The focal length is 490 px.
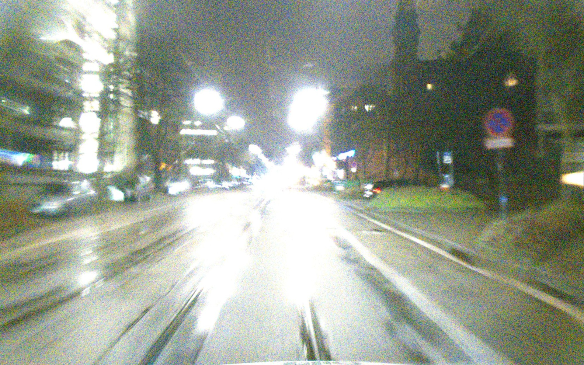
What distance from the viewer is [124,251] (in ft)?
33.2

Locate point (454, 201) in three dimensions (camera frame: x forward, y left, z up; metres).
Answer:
(22.42, -7.22, -0.97)

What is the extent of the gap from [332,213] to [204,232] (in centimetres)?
875

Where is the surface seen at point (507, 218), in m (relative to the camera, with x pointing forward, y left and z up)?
(10.65, -4.58, -0.81)

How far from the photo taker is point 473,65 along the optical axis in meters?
10.8

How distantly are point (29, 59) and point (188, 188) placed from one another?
24410mm

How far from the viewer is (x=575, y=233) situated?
11396 mm

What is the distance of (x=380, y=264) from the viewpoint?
8.89 m

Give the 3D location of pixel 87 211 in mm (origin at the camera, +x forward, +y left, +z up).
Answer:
(21946, 9369, -1348)

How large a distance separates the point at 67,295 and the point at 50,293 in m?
0.31

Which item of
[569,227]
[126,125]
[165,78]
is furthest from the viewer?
[165,78]

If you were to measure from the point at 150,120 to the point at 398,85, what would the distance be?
18677 mm

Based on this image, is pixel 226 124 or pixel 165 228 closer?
pixel 165 228

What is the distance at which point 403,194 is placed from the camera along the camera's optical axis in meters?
23.8

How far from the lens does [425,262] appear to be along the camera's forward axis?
30.3ft

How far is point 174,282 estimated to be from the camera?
723cm

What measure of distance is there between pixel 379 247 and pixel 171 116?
28.4 m

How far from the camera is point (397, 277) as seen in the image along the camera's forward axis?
776 cm

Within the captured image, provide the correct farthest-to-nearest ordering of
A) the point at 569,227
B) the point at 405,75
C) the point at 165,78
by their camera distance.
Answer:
the point at 405,75 > the point at 165,78 > the point at 569,227

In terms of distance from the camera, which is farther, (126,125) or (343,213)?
(126,125)

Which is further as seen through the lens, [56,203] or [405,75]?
[405,75]

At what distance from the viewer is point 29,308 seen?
5.83 meters

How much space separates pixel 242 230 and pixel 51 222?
8723 millimetres
